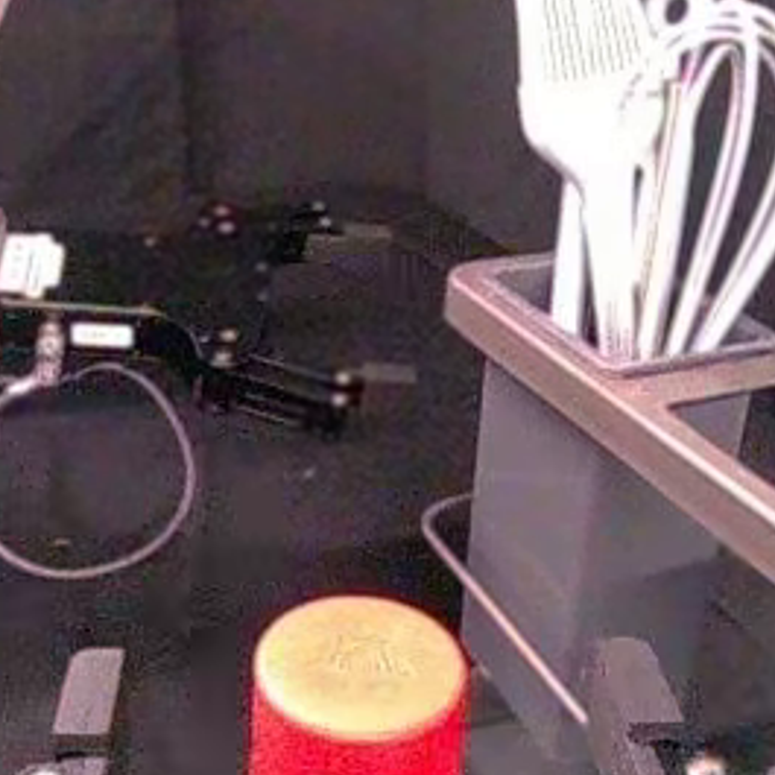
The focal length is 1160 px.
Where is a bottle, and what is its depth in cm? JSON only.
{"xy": [355, 735], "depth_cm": 14.4}
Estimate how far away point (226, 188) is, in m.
0.895
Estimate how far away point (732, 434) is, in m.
0.249
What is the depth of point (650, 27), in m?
0.282
